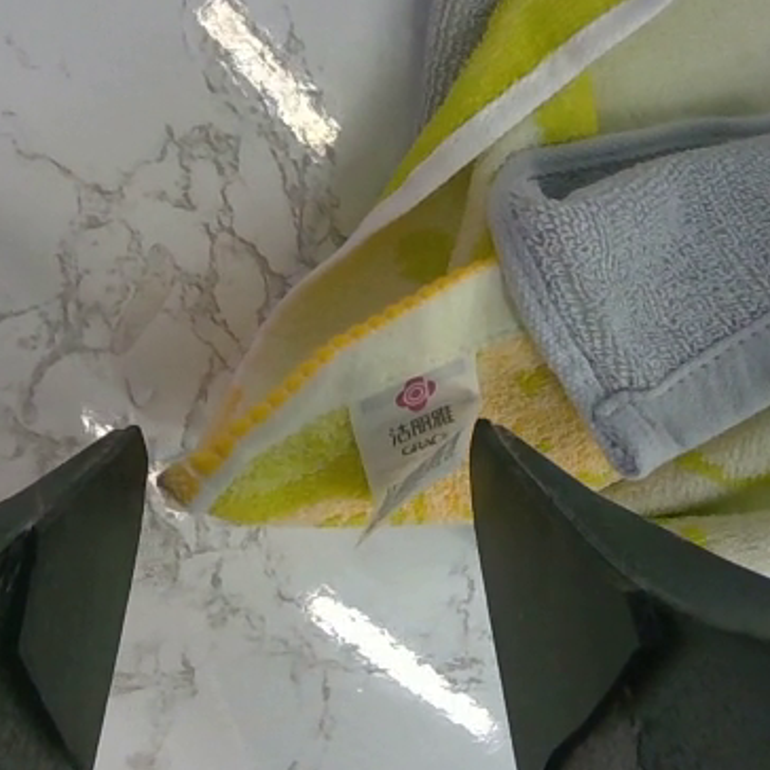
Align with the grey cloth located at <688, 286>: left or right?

Right

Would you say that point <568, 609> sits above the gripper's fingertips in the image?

No

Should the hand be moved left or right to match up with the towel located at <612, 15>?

Right

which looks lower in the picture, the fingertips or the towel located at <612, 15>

The fingertips

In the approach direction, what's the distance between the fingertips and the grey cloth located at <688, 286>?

Around 0.035 metres

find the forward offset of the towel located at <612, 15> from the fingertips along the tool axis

Around 0.074 metres

